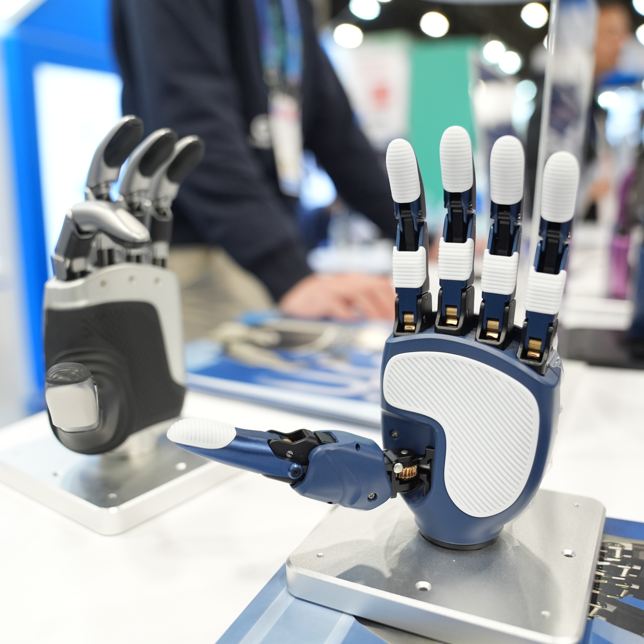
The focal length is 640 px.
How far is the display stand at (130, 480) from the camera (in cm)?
42.1
